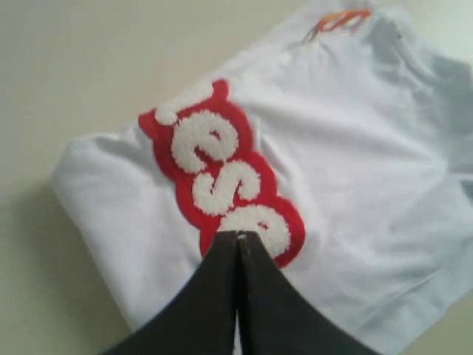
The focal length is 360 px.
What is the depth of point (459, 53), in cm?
32.5
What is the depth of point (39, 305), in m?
0.244
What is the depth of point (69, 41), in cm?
31.2
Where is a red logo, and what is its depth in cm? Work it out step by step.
Location: (224, 180)
Opposite edges: (179, 206), (268, 163)
Size in pixels = √((268 - 179)² + (206 - 163)²) = 99 px
True size ≈ 6.9 cm
Depth = focal length × true size / size in pixels = 360 × 6.9 / 99 = 25.1 cm
